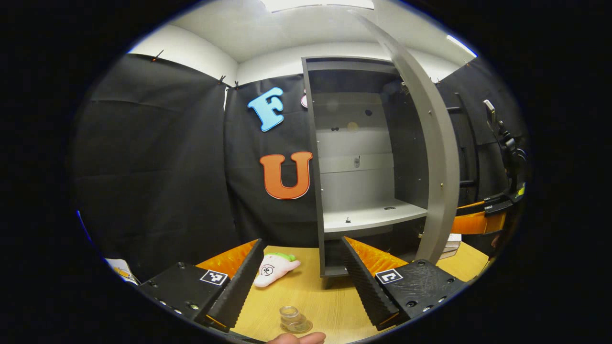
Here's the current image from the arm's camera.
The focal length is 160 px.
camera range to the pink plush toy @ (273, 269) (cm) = 49.3
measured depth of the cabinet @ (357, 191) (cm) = 62.5
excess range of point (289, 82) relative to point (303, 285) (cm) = 41.1
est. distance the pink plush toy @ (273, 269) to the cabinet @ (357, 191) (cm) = 51.1
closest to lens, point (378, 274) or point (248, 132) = point (378, 274)
